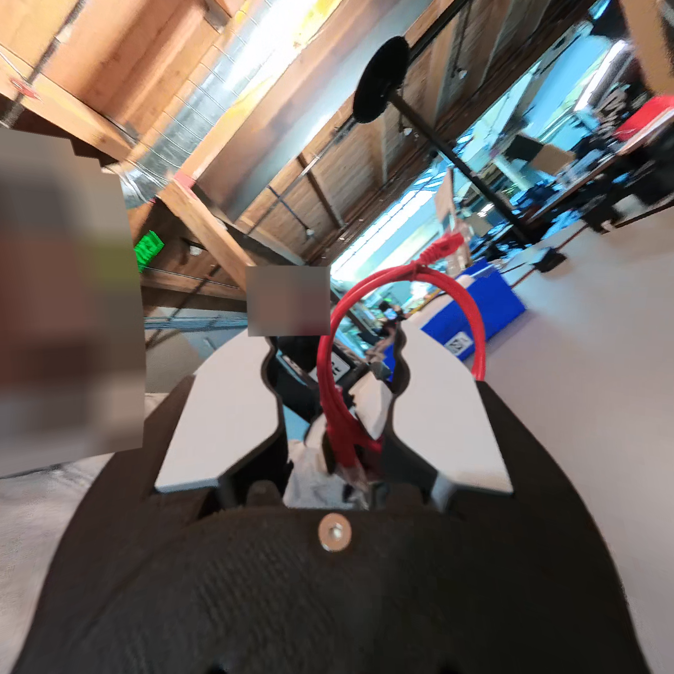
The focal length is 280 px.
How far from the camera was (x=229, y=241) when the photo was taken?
2251 mm

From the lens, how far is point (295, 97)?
2227 millimetres

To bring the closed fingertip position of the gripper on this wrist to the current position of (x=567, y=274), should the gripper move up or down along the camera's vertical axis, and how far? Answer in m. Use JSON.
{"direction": "up", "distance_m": 0.106}

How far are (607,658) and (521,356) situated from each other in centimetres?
39.4

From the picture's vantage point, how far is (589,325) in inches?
12.46

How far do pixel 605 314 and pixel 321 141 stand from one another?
453.4 cm

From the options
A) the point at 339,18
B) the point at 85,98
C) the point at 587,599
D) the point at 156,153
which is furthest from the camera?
the point at 339,18

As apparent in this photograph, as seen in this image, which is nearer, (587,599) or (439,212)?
(587,599)

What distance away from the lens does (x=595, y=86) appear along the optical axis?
154.0cm

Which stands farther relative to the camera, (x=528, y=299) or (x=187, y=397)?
(x=528, y=299)

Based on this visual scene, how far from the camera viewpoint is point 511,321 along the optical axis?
52.5cm

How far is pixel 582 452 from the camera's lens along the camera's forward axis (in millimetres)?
189

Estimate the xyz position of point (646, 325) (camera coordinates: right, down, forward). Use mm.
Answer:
(270, -10, 246)

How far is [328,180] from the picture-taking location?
488.5 cm

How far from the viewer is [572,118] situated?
1.71 m

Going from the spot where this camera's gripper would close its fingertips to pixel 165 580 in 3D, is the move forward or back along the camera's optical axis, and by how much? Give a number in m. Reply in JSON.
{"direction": "back", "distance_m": 0.101}

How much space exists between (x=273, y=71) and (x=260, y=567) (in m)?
2.96

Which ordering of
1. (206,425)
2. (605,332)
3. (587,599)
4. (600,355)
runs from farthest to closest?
(605,332)
(600,355)
(206,425)
(587,599)

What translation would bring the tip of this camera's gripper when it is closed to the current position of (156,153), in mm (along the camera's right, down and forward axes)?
(-1173, -1182, 1691)

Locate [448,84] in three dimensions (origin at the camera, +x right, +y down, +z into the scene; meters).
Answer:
(1.957, -4.428, 4.950)

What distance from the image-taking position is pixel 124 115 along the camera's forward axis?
2.21 m

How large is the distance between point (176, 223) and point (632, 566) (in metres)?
4.11

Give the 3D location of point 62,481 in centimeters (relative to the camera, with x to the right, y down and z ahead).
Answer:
(-28.8, 15.2, 29.7)

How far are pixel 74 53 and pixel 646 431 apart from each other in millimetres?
3061

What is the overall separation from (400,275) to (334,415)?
95 mm

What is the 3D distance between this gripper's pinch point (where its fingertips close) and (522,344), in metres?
0.38

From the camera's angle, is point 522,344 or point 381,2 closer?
point 522,344
